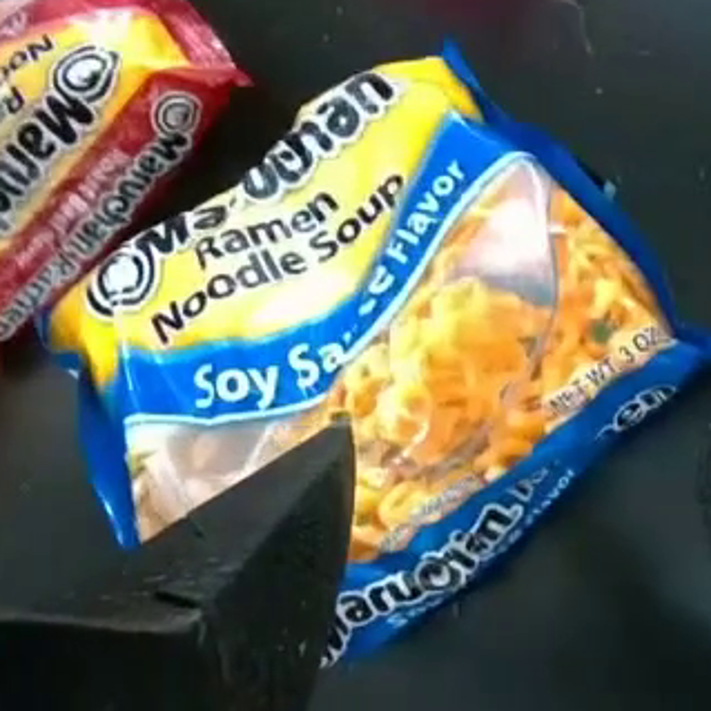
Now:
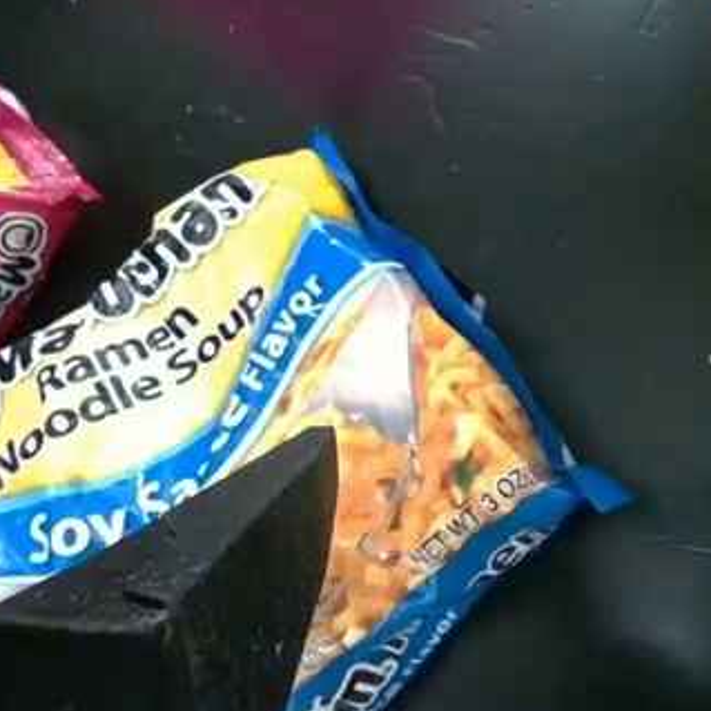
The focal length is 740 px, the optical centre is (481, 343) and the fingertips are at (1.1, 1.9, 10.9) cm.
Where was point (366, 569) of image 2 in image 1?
[508, 413]
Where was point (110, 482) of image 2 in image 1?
[265, 341]
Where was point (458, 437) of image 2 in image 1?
[596, 299]
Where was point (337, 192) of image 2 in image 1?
[468, 95]
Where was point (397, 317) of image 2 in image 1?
[535, 199]
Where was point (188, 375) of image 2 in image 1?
[329, 254]
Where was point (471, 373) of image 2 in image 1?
[604, 249]
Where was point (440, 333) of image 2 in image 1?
[574, 214]
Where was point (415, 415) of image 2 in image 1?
[555, 281]
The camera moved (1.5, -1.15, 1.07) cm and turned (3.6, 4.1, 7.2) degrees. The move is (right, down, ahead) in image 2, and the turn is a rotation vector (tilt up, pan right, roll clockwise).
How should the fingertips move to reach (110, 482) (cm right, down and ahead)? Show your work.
In image 1: (265, 341)
Lens distortion: small
Without the rotation = (265, 341) rotated by (-3.6, -4.1, -7.2) degrees = (210, 419)
Disparity in x = 210 - 110 = 100 px
Pixels from centre = 210 - 481 = -271 px
Depth = (focal length * move right - pixels from centre * move ahead) / disparity = (740 * 1.5 - (-271) * 1.07) / 100 = (1110 - (-289.97)) / 100 = 1399.97 / 100 = 14.0 cm
Right of the camera = (x - centre x) * depth / focal length = (110 - 481) * 14.0 / 740 = -7.0 cm
Down from the camera = (y - centre y) * depth / focal length = (482 - 343) * 14.0 / 740 = 2.6 cm
From the fingertips = (right, down, depth) - fingertips = (-7.0, 2.6, 14.0) - (1.1, 1.9, 10.9) = (-8.1, 0.7, 3.1) cm
Between the fingers? no
